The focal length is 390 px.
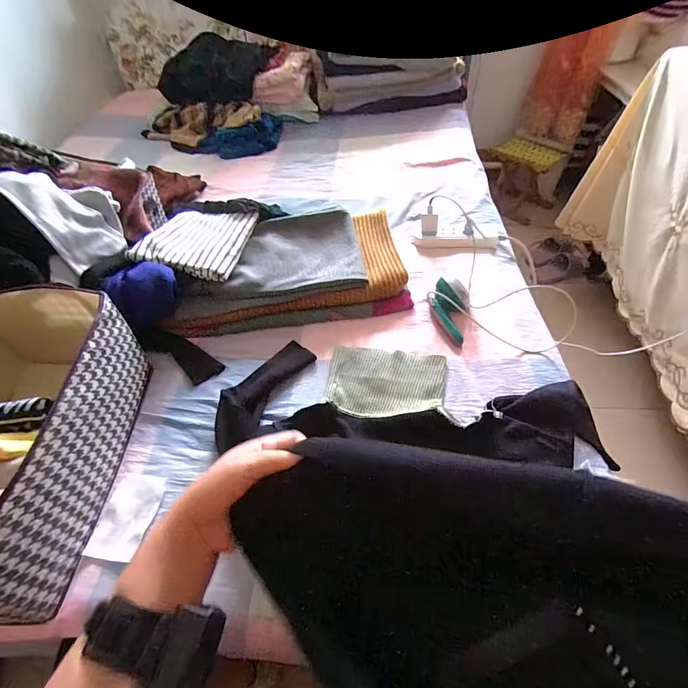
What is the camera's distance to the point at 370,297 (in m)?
0.793

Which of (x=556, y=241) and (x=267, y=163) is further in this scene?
(x=556, y=241)

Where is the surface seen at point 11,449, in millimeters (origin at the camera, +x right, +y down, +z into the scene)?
(-382, 121, 453)

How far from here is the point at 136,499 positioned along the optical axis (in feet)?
1.879

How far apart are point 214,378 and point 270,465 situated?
1.355 ft

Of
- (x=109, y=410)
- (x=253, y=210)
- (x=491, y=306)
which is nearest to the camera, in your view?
(x=109, y=410)

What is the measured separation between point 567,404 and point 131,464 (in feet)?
2.209

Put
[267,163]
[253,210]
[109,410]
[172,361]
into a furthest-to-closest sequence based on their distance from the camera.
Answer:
[267,163], [253,210], [172,361], [109,410]

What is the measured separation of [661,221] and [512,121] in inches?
39.02

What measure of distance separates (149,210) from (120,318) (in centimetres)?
39.8

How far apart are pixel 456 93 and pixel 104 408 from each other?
1.536 meters

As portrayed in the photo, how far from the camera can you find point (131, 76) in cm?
164.9

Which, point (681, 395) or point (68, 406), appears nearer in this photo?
point (68, 406)

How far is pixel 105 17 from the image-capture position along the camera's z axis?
157.5 centimetres

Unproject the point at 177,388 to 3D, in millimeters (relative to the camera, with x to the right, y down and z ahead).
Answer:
(-290, 77, 685)

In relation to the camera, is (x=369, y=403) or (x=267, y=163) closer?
(x=369, y=403)

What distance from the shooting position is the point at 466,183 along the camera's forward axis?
110.0 cm

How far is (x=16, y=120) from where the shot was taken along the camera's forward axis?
4.672ft

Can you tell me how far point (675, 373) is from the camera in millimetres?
1027

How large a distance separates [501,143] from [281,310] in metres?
1.611

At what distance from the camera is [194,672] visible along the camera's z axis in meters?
0.261

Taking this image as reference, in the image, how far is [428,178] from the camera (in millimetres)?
1134

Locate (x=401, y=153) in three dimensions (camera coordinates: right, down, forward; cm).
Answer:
(18.0, -60.2, 124.6)
